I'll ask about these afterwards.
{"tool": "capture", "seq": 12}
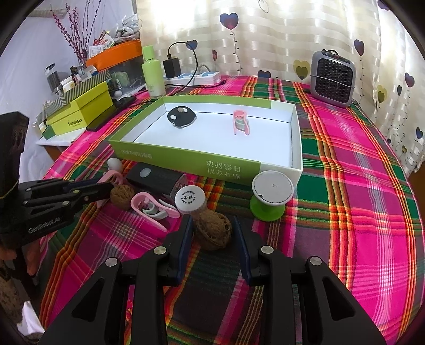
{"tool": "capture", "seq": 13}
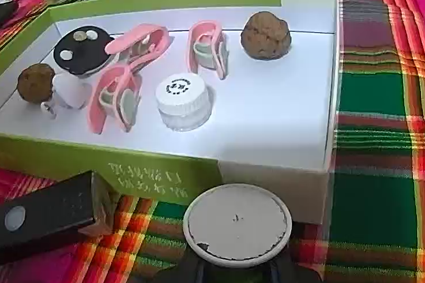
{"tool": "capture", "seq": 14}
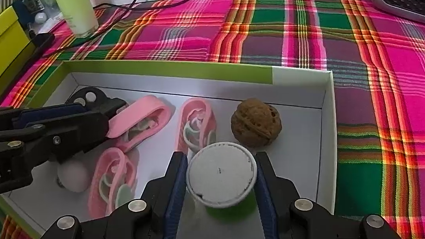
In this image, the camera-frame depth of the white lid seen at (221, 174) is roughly 10.4 cm.
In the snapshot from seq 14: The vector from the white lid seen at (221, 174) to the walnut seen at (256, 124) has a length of 4.0 cm.
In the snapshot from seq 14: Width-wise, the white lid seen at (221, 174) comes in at 3.2 cm.
